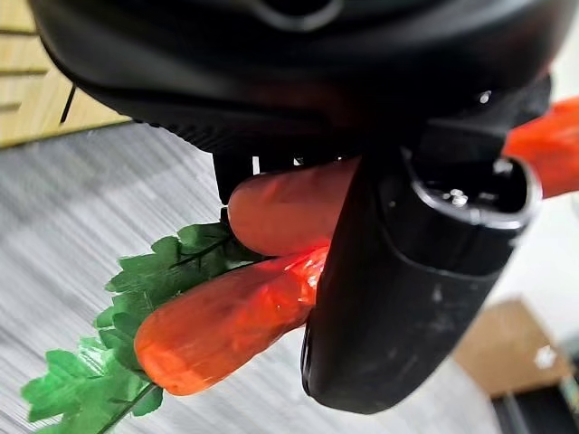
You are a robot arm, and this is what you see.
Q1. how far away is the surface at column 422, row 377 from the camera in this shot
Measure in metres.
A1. 0.073

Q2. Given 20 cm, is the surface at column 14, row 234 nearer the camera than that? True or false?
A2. False.

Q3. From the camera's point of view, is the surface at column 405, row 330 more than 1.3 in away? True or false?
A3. True.

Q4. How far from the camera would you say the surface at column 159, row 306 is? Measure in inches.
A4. 4.5

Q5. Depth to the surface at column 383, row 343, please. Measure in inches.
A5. 2.7

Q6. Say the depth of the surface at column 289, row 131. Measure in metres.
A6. 0.063

